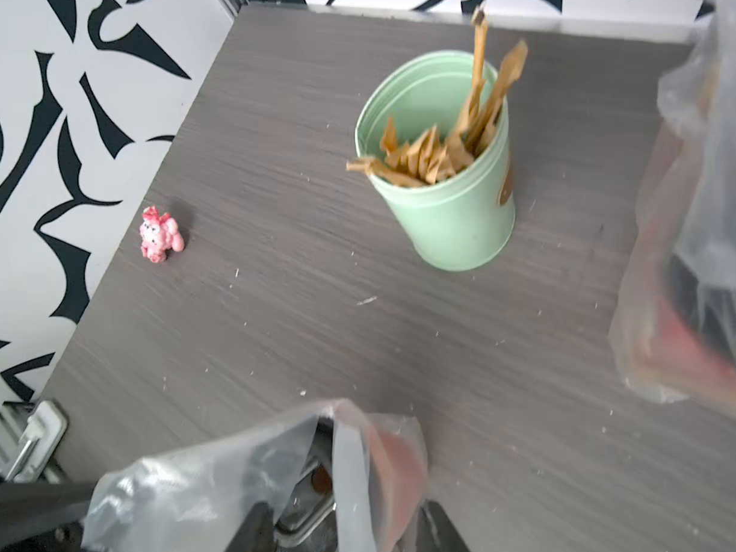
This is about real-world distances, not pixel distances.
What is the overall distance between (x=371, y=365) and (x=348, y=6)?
1.604 ft

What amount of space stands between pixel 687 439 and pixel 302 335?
1.144 ft

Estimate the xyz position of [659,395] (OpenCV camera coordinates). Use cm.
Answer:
(21.2, 8.2, 30.1)

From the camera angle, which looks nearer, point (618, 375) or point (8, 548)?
point (8, 548)

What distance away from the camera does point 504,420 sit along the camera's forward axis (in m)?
0.354

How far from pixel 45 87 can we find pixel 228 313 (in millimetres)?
389

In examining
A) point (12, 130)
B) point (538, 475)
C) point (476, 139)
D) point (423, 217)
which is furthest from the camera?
point (12, 130)

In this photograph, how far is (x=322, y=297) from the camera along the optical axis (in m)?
0.457

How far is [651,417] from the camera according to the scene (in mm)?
319

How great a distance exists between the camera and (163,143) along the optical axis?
2.297 ft

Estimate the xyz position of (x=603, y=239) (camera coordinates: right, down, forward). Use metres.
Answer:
(0.209, -0.030, 0.370)

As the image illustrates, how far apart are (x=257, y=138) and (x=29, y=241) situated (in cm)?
36.7

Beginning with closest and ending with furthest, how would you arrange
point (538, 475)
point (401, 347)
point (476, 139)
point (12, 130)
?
point (476, 139) → point (538, 475) → point (401, 347) → point (12, 130)

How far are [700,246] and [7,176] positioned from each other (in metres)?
0.730

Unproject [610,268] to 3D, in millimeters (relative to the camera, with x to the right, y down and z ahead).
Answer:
(210, -5, 360)

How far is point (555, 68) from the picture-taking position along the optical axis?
0.437 meters

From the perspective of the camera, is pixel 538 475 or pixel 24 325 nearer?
pixel 538 475

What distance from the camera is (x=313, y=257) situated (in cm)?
47.8

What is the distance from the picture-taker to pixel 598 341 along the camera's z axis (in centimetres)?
34.7

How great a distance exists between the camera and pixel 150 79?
25.49 inches

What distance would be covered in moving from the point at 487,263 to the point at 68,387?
0.604m

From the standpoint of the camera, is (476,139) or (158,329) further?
(158,329)

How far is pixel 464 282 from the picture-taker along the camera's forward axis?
1.316 ft
